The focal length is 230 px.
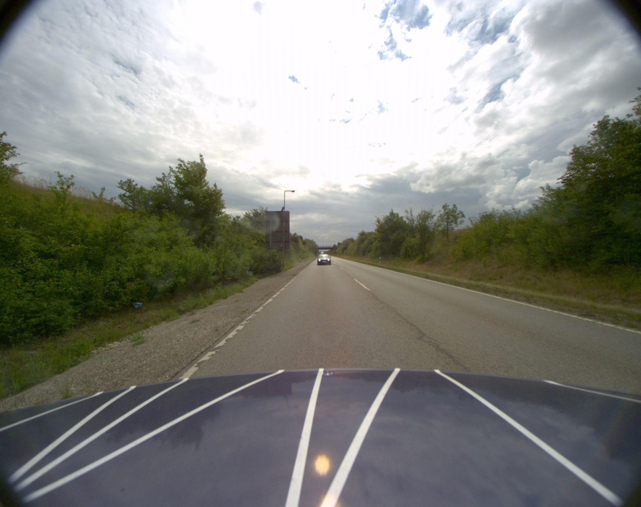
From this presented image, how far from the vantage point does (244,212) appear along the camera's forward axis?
1363 inches

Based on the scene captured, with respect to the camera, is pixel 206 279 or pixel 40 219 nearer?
pixel 40 219

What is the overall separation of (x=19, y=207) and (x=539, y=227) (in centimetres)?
1886

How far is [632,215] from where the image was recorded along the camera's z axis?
7637 mm

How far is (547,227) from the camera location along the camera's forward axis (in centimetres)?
1024

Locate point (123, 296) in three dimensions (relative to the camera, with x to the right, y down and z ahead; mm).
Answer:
(-5506, 1119, 6249)

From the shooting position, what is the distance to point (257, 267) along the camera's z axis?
1755cm

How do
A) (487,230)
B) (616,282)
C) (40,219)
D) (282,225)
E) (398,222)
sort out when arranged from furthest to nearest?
(398,222)
(282,225)
(487,230)
(616,282)
(40,219)

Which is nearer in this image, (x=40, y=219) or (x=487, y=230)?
(x=40, y=219)

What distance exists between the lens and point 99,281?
6.32 meters

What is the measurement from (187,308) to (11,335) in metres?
3.84

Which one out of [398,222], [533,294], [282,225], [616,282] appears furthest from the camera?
[398,222]

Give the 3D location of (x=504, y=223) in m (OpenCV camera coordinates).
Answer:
(12.60, -2.21, 15.52)

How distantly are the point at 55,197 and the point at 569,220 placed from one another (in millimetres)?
20661

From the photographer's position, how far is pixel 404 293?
8.94 meters

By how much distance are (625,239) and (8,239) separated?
17074 mm

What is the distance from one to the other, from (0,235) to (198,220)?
12881 mm

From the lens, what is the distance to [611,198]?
8422 mm

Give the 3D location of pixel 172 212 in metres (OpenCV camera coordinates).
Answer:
(-10.36, -2.99, 15.61)

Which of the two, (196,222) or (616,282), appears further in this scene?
(196,222)

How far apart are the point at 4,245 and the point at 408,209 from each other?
34314mm

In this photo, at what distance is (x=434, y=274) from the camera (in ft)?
57.5

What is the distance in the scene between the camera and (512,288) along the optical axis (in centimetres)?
1033
